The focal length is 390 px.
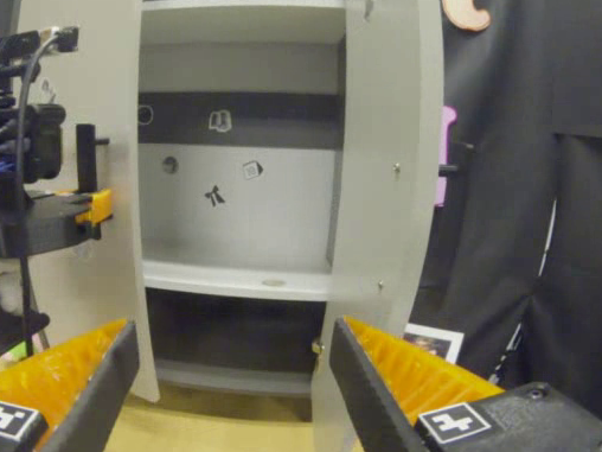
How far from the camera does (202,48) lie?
679 millimetres

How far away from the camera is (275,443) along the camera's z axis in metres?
0.632

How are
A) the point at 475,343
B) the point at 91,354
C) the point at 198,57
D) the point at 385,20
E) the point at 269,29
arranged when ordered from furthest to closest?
the point at 475,343, the point at 198,57, the point at 269,29, the point at 385,20, the point at 91,354

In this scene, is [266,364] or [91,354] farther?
[266,364]

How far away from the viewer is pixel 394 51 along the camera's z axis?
0.233 meters

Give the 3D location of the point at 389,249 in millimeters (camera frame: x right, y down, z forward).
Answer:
(61, 19, 256)

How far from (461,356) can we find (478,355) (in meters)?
0.072

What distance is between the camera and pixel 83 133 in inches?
11.66

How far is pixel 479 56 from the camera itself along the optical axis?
91.1 cm

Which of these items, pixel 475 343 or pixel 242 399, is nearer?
pixel 242 399

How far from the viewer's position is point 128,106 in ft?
0.991

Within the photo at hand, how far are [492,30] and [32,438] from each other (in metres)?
1.249

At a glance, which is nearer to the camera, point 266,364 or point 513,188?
point 266,364

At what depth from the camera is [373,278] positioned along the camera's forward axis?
29.4 centimetres

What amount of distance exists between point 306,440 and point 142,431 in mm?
322

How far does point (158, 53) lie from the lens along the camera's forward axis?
26.65 inches

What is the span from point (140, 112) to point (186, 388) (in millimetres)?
713

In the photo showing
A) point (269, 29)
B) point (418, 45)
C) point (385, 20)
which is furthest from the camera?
point (269, 29)

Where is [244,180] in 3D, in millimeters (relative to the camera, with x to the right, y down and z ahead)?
(-119, -108, 799)

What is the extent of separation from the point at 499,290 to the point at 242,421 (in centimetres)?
93.0

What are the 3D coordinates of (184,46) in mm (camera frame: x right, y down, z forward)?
(-231, -418, 676)

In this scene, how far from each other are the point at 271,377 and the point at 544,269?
0.984 m

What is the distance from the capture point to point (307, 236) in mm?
841
